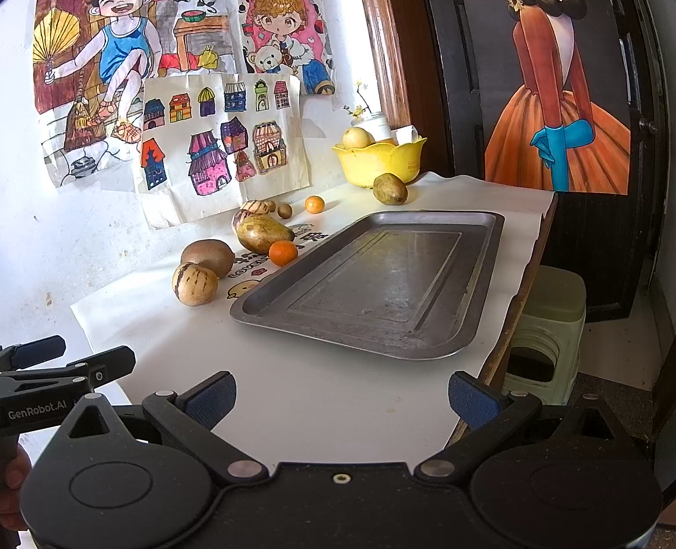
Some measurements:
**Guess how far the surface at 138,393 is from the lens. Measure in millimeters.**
198 millimeters, roughly.

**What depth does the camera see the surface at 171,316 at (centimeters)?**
Maybe 30.3 centimeters.

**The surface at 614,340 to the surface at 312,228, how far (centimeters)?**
120.7 centimeters or so.

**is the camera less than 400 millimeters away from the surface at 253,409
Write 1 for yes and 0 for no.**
1

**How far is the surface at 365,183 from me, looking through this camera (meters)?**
Roughly 0.668 meters.

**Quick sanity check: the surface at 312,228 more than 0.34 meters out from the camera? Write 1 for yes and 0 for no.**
1

